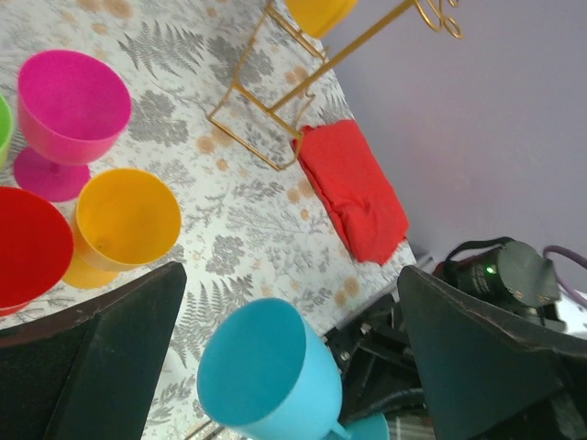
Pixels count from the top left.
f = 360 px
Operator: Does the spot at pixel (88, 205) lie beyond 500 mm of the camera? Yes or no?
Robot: No
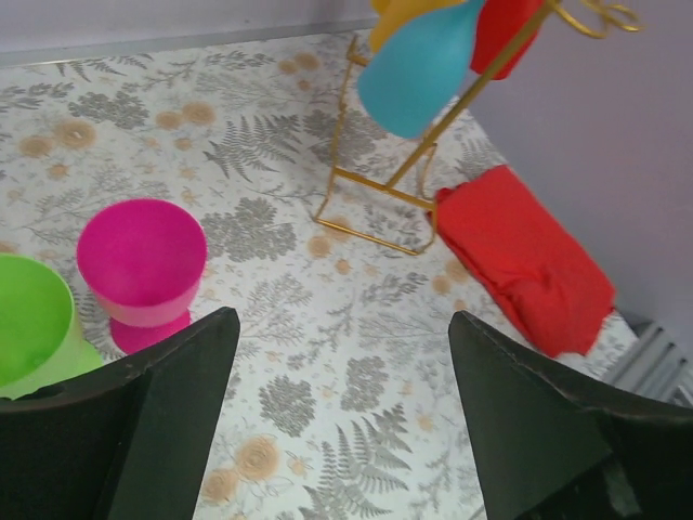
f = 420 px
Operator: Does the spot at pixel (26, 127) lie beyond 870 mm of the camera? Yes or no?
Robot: No
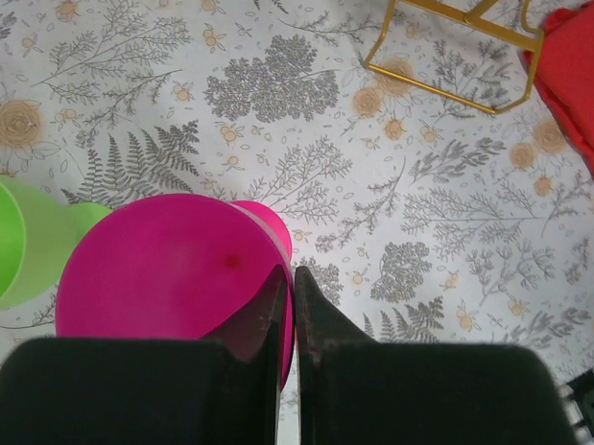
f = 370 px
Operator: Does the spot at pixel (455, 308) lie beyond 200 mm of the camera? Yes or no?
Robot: Yes
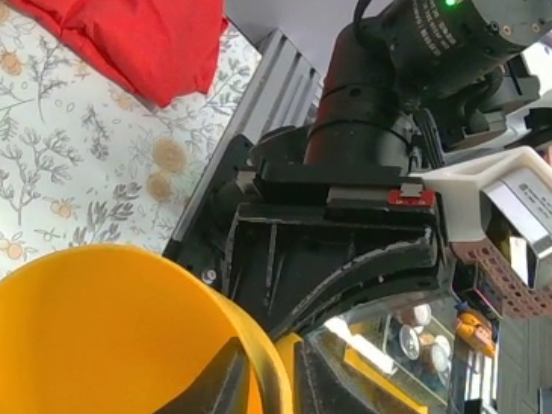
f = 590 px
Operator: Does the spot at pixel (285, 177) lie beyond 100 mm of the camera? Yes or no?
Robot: Yes
